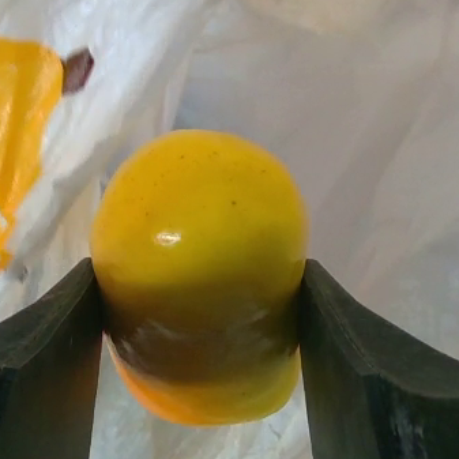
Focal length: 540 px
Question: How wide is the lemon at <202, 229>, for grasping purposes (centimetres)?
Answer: 4.9

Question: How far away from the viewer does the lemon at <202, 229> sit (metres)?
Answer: 0.115

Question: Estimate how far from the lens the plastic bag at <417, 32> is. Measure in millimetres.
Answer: 256

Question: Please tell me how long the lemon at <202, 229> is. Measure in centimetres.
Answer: 7.5

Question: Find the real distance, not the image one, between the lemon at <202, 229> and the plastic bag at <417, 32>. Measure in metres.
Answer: 0.191

